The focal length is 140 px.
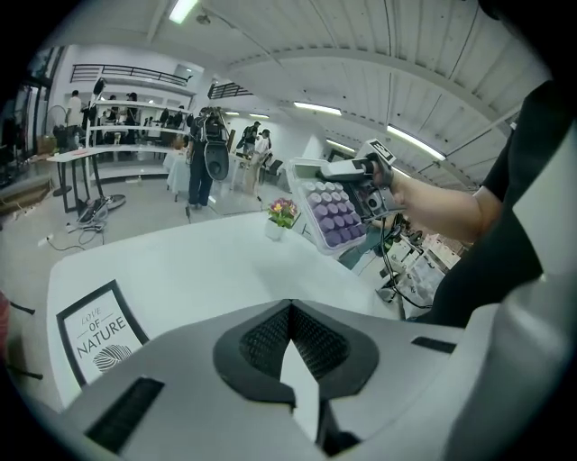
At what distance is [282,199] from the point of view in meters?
0.469

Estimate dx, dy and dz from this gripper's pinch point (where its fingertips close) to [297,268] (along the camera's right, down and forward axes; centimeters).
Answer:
(1.8, 6.5, 31.5)

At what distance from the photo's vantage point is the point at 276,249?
0.464 meters

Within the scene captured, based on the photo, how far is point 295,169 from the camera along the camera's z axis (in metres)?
0.189

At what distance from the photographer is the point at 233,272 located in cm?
31.6

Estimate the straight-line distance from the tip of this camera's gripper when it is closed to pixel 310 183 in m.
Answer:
0.144

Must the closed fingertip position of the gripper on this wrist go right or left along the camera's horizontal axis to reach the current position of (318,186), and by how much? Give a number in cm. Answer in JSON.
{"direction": "right", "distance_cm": 3.4}

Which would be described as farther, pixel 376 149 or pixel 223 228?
pixel 223 228

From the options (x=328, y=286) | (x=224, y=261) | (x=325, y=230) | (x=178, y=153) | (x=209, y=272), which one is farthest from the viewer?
(x=178, y=153)

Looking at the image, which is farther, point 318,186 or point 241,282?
point 241,282

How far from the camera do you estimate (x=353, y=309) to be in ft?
1.207

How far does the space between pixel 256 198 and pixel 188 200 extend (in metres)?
1.657

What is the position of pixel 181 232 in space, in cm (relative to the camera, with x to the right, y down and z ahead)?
(-31.2, 0.3, 33.7)

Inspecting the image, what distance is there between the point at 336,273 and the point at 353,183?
357 mm

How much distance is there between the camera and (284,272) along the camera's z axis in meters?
0.390

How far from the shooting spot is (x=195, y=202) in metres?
1.779

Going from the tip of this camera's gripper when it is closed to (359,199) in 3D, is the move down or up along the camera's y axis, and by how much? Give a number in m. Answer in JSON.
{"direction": "up", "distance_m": 0.115}

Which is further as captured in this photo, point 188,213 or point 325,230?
point 188,213

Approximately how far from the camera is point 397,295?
6.112 feet

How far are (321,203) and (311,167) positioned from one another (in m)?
0.063

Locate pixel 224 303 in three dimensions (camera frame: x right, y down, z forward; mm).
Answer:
(-129, 146, 242)

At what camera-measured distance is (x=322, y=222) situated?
0.564 feet

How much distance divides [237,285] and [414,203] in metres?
0.428

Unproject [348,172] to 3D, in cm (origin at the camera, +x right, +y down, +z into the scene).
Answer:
(9.3, -9.3, 19.2)

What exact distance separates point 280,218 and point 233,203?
7.926ft

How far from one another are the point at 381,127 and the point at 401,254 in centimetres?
300.4

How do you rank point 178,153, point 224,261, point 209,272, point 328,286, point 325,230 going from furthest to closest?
1. point 178,153
2. point 328,286
3. point 224,261
4. point 209,272
5. point 325,230
